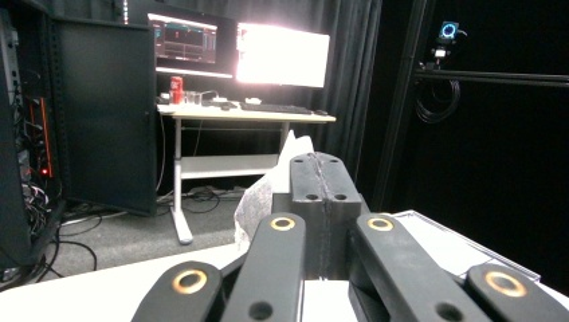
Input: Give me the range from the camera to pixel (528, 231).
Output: 112.0 centimetres from the camera.
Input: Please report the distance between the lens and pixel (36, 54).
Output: 140.4 centimetres from the camera.
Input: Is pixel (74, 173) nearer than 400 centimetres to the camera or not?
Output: Yes.
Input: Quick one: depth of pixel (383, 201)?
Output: Roughly 164.9 centimetres from the viewpoint.
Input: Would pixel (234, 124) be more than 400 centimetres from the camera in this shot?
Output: No.
